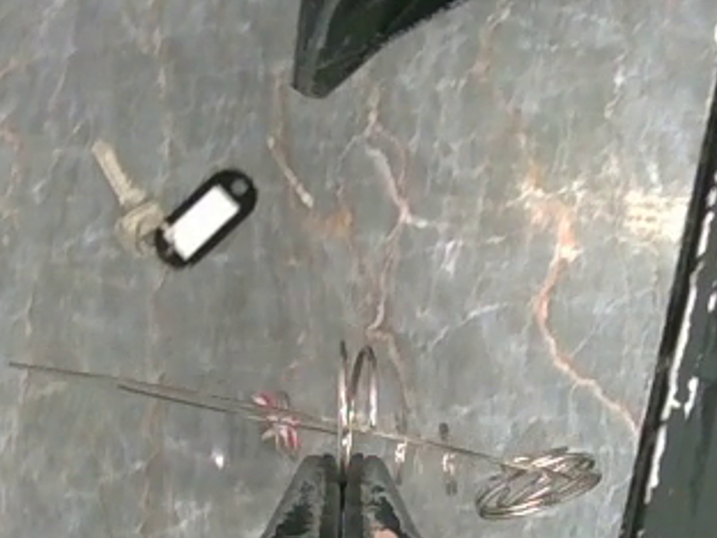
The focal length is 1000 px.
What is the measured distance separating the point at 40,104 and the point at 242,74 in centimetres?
8.5

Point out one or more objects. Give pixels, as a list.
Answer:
- thin keyring (148, 389)

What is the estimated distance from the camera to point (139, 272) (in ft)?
1.33

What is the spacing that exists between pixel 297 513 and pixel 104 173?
31.7 cm

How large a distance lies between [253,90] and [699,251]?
0.623 ft

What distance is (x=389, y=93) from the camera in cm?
40.9

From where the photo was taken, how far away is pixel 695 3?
1.337 ft

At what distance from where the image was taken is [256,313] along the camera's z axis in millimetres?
399

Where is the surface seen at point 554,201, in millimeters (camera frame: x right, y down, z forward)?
(78, -26, 399)

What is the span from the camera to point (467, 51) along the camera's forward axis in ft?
1.34

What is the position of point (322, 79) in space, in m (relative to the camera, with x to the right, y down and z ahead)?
(-0.010, -0.054, 0.292)

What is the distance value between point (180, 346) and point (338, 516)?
0.958 ft

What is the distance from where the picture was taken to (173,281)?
40.3cm

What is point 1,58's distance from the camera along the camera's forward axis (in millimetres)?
421

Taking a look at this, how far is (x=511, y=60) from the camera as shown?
409mm
